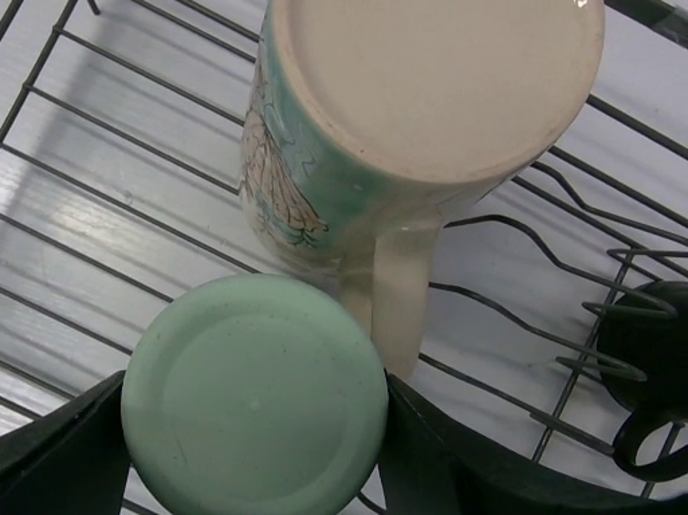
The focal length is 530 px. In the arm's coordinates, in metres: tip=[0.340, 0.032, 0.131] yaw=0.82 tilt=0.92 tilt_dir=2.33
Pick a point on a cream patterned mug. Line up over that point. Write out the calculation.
Cream patterned mug: pixel (394, 107)
Spot straight below the gripper: (254, 384)
Gap right in the picture ~ 0.030 m
Gap up in the picture ~ 0.062 m
Picture right, in the arm's axes = (cos(yaw), sin(yaw)) = (cos(0.82), sin(0.82)) = (0.682, 0.731)
Picture up, in the arm's axes = (-sin(yaw), cos(yaw)) = (-0.731, 0.682)
Move = gap right * picture right + gap up * picture up = 0.030 * (0.682, 0.731) + 0.062 * (-0.731, 0.682) = (-0.025, 0.064) m
Target = tip + move = (0.340, 0.032) + (-0.025, 0.064) = (0.315, 0.096) m
Length of the move = sqrt((-0.025)**2 + 0.064**2) = 0.069 m
Lined up to begin with (within 0.02 m)? 0.069 >= 0.02, so no
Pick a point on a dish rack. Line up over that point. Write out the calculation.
Dish rack: pixel (97, 208)
Spot straight below the gripper: (254, 384)
Gap right in the picture ~ -0.077 m
Gap up in the picture ~ 0.079 m
Picture right, in the arm's axes = (cos(yaw), sin(yaw)) = (cos(0.82), sin(0.82)) = (0.682, 0.731)
Picture up, in the arm's axes = (-sin(yaw), cos(yaw)) = (-0.731, 0.682)
Move = gap right * picture right + gap up * picture up = -0.077 * (0.682, 0.731) + 0.079 * (-0.731, 0.682) = (-0.110, -0.002) m
Target = tip + move = (0.340, 0.032) + (-0.110, -0.002) = (0.230, 0.030) m
Length of the move = sqrt((-0.110)**2 + (-0.002)**2) = 0.110 m
Lined up to begin with (within 0.02 m)? 0.110 >= 0.02, so no
